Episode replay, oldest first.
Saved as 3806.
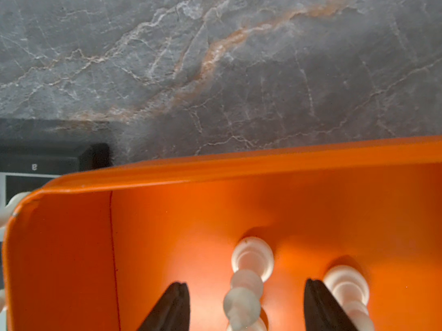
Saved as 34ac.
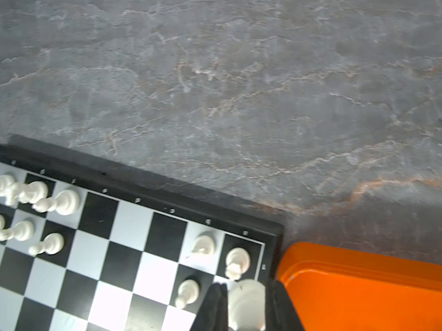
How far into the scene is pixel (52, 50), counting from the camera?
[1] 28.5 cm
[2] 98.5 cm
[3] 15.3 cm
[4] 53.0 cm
1
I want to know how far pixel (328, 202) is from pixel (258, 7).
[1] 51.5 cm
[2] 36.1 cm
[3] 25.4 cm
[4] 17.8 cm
4
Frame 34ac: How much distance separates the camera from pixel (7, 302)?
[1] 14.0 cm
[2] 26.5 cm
2
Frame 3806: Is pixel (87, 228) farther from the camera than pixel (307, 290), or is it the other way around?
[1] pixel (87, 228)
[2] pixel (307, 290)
1
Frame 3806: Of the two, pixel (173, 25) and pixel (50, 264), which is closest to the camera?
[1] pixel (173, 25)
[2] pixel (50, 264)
2
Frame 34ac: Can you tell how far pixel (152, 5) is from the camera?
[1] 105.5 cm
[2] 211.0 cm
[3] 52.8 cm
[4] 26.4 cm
4
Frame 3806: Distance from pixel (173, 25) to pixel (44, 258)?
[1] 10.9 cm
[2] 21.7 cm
1
